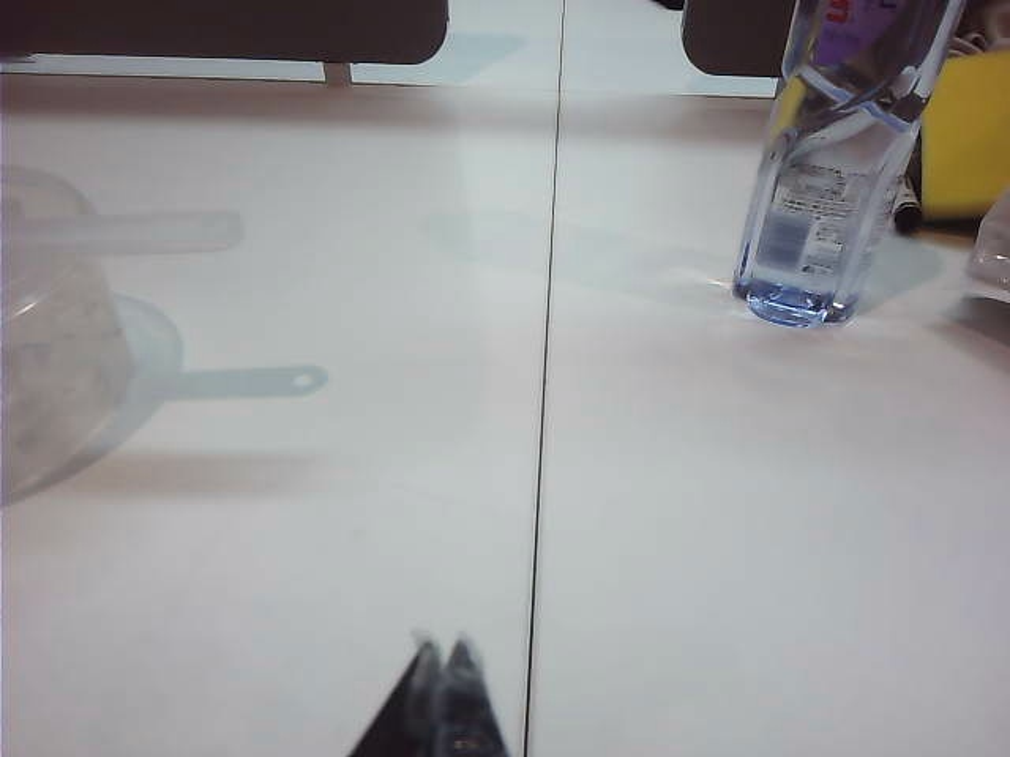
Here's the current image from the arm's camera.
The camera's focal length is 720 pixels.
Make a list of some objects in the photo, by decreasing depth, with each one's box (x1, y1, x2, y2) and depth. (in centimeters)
- black chair: [655, 0, 795, 77], 60.3 cm
- black marker: [893, 177, 923, 235], 47.5 cm
- yellow sponge: [922, 50, 1010, 221], 43.9 cm
- clear plastic bottle: [734, 0, 964, 326], 29.3 cm
- clear plastic container: [0, 169, 133, 503], 27.5 cm

